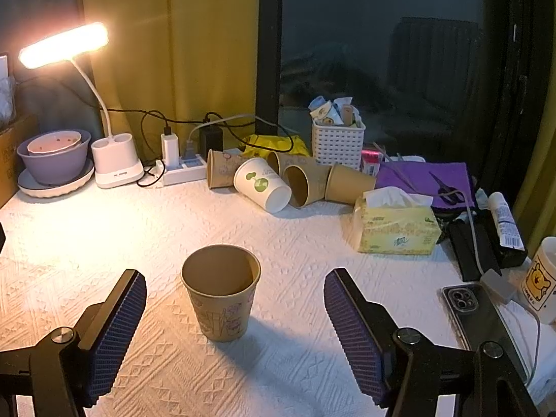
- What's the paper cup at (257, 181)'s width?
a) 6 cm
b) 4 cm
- a) 6 cm
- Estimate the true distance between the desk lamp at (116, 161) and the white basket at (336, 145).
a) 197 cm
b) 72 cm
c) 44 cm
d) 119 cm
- c) 44 cm
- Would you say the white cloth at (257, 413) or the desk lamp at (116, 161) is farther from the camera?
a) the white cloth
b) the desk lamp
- b) the desk lamp
